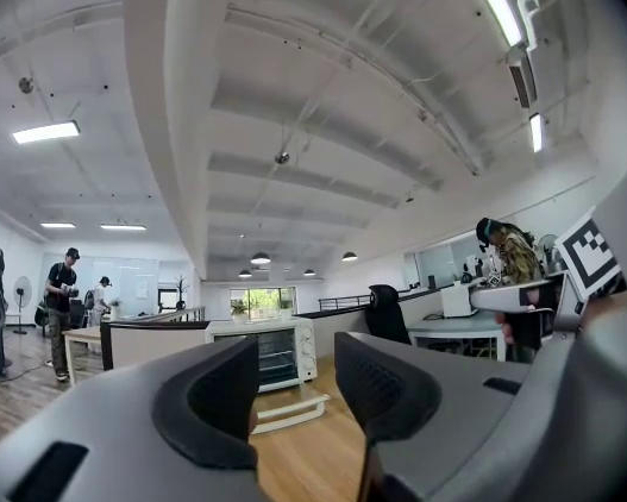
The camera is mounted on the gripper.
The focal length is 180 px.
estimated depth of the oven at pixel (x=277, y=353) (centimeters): 76
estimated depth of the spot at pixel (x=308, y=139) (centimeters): 258
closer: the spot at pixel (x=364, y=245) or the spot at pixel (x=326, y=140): spot at pixel (x=326, y=140)
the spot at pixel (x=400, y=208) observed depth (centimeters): 549
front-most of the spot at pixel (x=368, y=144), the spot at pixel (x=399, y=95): spot at pixel (x=399, y=95)
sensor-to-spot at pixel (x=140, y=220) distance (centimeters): 352
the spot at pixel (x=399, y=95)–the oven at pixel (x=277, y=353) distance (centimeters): 310
